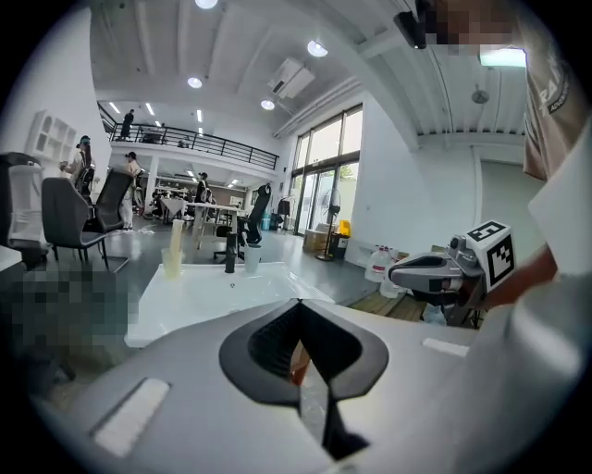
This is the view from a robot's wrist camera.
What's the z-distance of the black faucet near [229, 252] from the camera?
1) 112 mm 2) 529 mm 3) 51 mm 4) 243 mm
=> 2
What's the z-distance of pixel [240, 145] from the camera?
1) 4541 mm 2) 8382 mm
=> 1
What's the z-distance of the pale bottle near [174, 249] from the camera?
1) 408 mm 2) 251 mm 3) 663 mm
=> 1
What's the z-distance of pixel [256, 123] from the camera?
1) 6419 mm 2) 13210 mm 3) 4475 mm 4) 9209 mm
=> 3
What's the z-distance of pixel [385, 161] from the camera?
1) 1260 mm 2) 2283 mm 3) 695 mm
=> 2
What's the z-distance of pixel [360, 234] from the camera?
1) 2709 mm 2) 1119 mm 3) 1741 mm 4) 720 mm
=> 1
